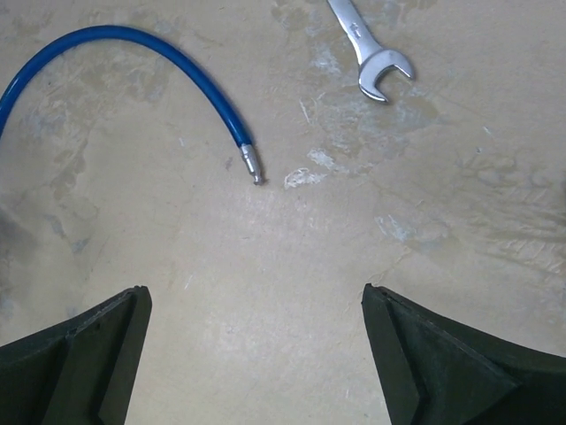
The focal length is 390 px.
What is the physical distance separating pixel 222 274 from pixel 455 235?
0.580 feet

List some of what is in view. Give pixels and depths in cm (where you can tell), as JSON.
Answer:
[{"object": "wrench", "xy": [368, 51], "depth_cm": 27.3}, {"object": "blue cable lock", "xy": [66, 41]}]

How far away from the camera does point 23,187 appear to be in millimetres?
415

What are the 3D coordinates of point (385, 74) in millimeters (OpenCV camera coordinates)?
(71, -96, 272)

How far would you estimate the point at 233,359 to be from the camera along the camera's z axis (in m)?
0.308

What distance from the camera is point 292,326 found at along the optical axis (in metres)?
0.291

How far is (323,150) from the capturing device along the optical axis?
287mm

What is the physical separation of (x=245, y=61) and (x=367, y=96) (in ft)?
0.350

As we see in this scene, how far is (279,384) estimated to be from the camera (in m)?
0.293

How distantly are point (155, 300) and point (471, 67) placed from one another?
0.306 meters

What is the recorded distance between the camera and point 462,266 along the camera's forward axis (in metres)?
0.250

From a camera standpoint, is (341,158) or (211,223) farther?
(211,223)

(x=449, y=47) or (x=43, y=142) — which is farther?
(x=43, y=142)

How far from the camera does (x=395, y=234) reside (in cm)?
26.6

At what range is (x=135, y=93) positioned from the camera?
14.07 inches

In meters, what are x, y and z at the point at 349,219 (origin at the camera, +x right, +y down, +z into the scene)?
(0.047, 0.005, 0.278)

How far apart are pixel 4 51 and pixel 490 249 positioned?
1.782 ft
